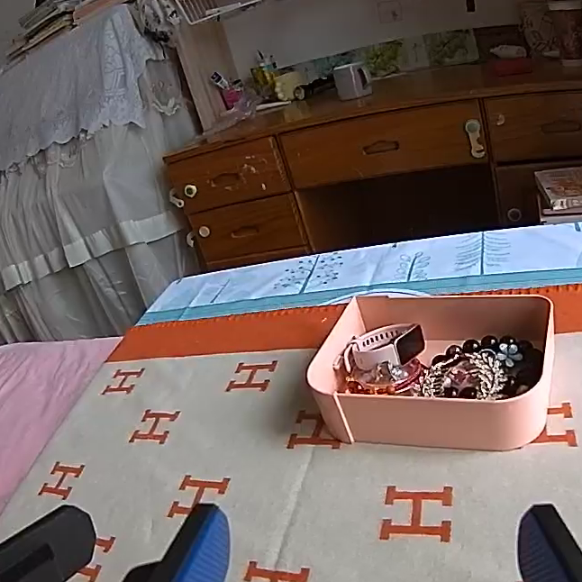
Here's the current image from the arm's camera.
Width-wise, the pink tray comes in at 7.3 inches.
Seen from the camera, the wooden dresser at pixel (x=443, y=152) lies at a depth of 46.7 inches.
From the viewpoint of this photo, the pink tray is 14.0 inches away.
